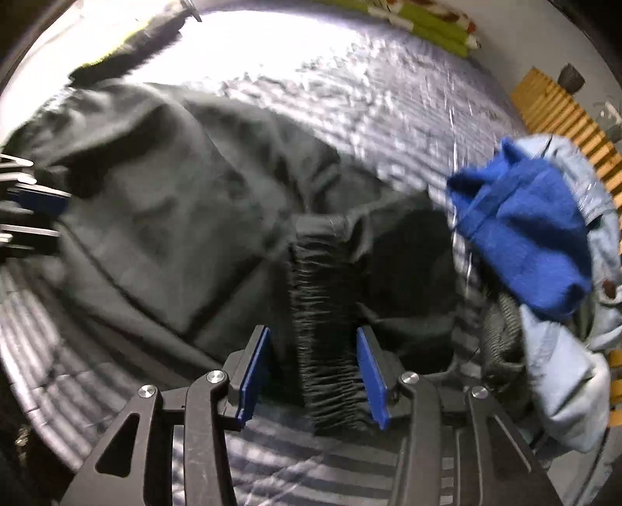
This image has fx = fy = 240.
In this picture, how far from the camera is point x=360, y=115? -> 0.248 metres
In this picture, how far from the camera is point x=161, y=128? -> 0.156 metres
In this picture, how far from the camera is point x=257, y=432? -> 0.122 metres
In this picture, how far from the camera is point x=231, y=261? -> 0.149 metres
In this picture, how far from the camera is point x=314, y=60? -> 0.279 metres
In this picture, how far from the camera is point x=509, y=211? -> 0.147 metres
